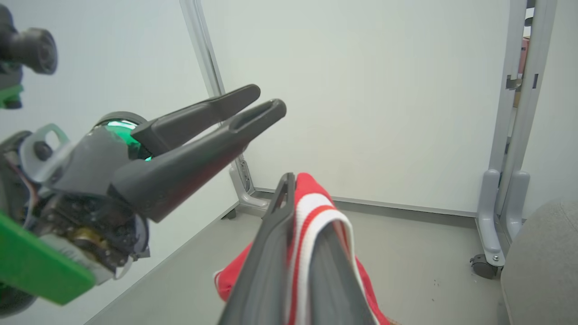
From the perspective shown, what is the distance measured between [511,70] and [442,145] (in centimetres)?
24.2

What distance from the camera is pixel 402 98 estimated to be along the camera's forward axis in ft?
2.180

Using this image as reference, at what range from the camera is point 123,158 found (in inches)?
4.99

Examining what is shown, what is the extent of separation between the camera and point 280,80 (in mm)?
830

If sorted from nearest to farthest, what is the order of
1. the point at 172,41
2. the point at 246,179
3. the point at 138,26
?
the point at 138,26
the point at 172,41
the point at 246,179

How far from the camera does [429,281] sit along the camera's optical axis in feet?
1.948

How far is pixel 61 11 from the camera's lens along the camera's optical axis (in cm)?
51.2

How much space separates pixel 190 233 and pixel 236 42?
29.99 inches

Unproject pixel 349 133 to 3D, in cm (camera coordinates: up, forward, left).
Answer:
(10.1, 78.7, -21.9)

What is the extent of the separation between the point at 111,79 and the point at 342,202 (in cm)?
94.3

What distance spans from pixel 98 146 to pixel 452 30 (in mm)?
751

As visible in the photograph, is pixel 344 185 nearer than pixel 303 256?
No

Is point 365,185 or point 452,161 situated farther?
point 365,185

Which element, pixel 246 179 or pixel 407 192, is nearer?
pixel 407 192

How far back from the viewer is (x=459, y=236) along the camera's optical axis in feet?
2.314

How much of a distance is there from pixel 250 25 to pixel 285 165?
565 millimetres

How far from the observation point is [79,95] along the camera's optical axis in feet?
1.850

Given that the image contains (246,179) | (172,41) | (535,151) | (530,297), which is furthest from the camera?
(246,179)

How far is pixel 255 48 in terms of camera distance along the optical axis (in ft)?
2.709

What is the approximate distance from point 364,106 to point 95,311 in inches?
41.78

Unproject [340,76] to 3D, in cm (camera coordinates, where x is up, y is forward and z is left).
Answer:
(28.2, 72.4, -17.1)

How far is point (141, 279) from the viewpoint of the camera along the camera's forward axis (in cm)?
73.3

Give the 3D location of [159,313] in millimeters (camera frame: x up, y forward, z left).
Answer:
(-474, 675, 403)
